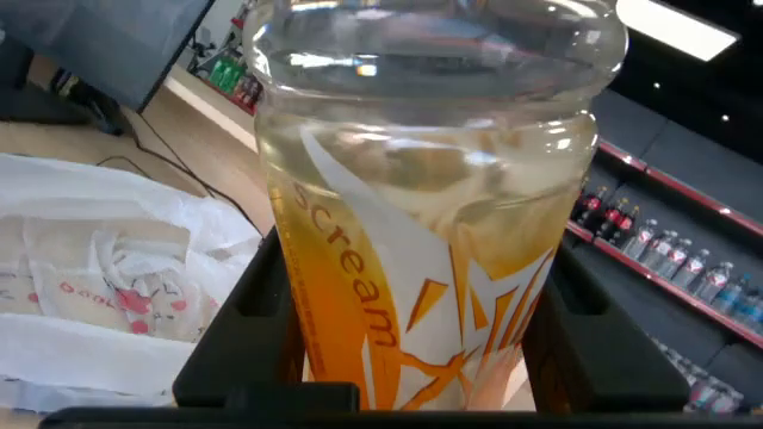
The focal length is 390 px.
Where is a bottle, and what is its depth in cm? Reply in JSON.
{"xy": [634, 248], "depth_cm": 190.2}
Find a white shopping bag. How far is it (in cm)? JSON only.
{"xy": [128, 252], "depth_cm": 42.8}
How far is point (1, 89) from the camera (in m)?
0.646
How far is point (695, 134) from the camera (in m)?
2.130
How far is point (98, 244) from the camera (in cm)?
41.2
